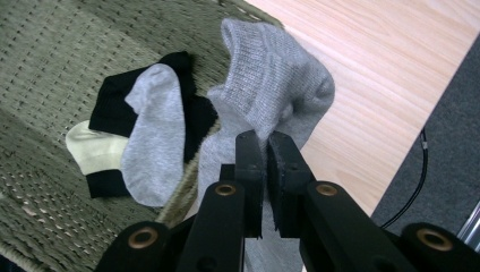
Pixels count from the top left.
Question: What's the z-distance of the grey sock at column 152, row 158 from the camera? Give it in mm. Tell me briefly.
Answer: The distance between the lens and the grey sock at column 152, row 158 is 263 mm.

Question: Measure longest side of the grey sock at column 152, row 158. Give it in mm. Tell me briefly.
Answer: At its longest, the grey sock at column 152, row 158 measures roughly 149 mm.

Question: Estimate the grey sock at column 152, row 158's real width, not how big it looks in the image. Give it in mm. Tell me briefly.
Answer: The estimated width of the grey sock at column 152, row 158 is 53 mm.

